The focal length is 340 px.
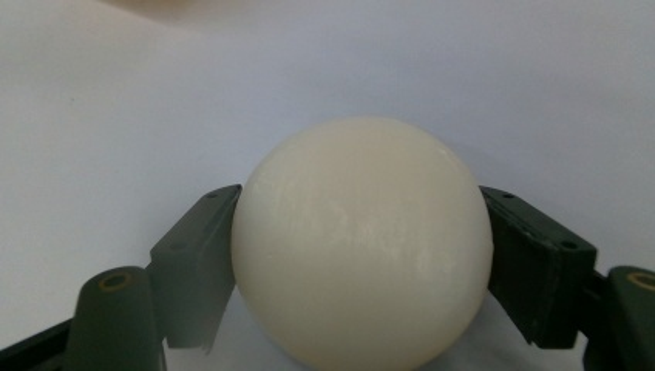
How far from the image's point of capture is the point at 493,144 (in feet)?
0.41

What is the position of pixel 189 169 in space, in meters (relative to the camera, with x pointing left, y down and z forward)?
(0.055, -0.006, 0.135)

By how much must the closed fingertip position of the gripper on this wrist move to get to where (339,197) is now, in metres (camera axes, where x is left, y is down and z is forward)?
(0.006, -0.004, -0.044)

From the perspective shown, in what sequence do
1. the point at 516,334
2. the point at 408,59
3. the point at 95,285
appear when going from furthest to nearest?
the point at 408,59 → the point at 516,334 → the point at 95,285

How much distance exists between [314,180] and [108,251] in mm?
99

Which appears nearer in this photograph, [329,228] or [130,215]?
[329,228]

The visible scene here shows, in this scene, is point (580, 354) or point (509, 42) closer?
point (580, 354)

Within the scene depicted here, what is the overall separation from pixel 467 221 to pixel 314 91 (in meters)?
0.09

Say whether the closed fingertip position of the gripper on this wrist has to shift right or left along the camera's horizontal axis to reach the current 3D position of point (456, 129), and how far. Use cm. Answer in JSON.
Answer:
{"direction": "right", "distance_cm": 4.1}

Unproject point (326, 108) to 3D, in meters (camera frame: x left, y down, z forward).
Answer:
(0.000, -0.032, 0.139)

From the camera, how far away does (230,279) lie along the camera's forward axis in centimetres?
8.4

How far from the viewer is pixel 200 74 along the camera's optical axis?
15.4cm

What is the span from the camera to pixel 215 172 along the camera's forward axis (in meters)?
0.13

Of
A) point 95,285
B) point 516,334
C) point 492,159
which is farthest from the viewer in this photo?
point 492,159

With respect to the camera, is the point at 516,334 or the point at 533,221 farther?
the point at 516,334

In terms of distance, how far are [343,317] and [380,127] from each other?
4.3 centimetres

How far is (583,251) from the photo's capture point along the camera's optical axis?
6.2cm

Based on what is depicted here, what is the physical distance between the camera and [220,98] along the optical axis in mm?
148

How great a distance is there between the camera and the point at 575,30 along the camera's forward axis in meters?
0.14

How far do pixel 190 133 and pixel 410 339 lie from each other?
0.388 feet

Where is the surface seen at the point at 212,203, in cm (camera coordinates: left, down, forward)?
(2.9, 0.5, 8.4)

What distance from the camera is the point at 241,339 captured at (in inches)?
4.26

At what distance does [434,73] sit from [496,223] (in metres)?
0.08

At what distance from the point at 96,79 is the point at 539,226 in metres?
0.19

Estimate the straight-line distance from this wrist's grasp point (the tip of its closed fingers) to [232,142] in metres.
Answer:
0.06

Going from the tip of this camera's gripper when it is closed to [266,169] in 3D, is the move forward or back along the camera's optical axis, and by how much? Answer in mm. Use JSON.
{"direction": "back", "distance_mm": 37}

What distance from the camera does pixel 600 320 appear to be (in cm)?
6.1
